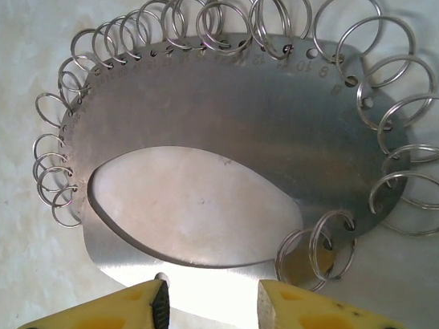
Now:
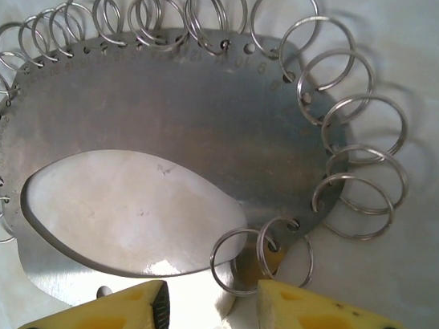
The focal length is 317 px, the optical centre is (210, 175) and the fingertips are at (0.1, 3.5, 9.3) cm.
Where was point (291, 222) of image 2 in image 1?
[348, 221]
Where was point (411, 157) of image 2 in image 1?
out of view
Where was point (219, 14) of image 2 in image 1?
[283, 20]
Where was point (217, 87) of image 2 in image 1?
[279, 89]
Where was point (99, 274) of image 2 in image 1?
[157, 260]
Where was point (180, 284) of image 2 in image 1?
[236, 274]
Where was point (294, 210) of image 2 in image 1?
[350, 210]
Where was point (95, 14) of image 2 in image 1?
[163, 21]
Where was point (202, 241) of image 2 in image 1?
[261, 229]
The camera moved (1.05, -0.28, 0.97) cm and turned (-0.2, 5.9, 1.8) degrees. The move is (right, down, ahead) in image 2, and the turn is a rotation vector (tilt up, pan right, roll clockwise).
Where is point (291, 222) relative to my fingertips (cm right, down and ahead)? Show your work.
In image 1: (348, 221)
Lens distortion: small
Without the rotation = (348, 221) rotated by (0.2, -5.9, -1.8) degrees = (312, 214)
Parallax in x = 312 - 291 = 21 px
Pixels from centre = 312 - 210 = 102 px
Depth = (focal length * move right - pixels from centre * move ahead) / parallax = (317 * 1.05 - 102 * 0.97) / 21 = (332.85 - 98.94) / 21 = 233.91 / 21 = 11.1 cm
Right of the camera = (x - centre x) * depth / focal length = (291 - 210) * 11.1 / 317 = 2.8 cm
Down from the camera = (y - centre y) * depth / focal length = (222 - 175) * 11.1 / 317 = 1.6 cm
From the fingertips = (right, down, depth) - fingertips = (2.8, 1.6, 11.1) - (0.1, 3.5, 9.3) = (2.7, -1.9, 1.8) cm
Would the fingertips close on that exact spot? no
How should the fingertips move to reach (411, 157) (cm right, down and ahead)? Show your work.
In image 1: out of view, so can't triangulate
Depth ~ 9.3 cm
Right of the camera = (x - centre x) * depth / focal length = (411 - 210) * 9.3 / 317 = 5.9 cm
Down from the camera = (y - centre y) * depth / focal length = (157 - 175) * 9.3 / 317 = -0.5 cm
From the fingertips = (right, down, depth) - fingertips = (5.9, -0.5, 9.3) - (0.1, 3.5, 9.3) = (5.8, -4.0, 0.0) cm
Would the fingertips close on that exact spot? no
